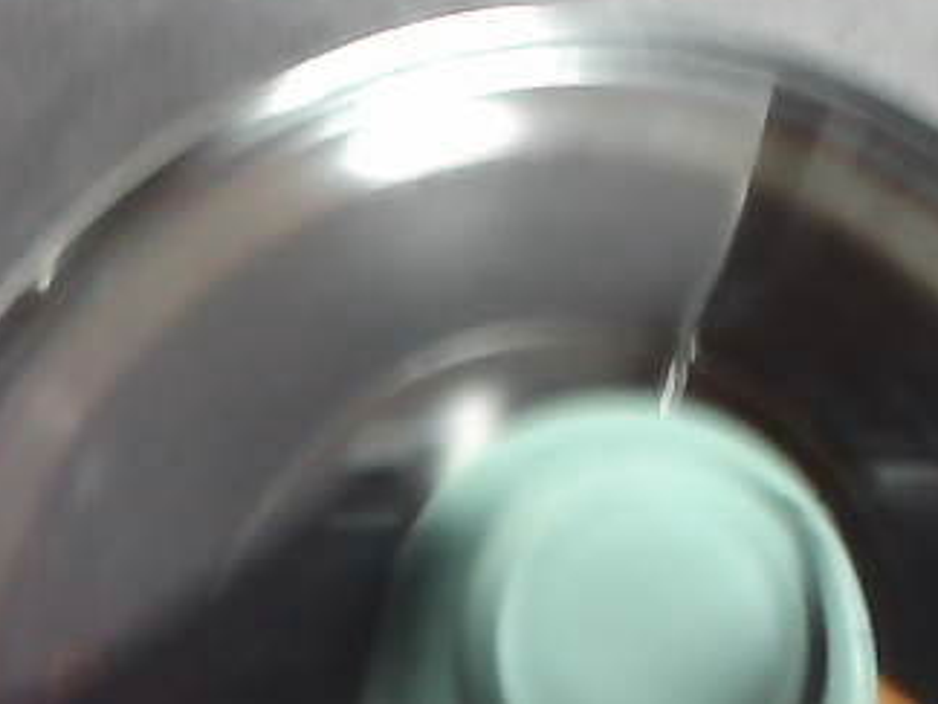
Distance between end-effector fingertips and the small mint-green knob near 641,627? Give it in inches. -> approx. 0.7 in
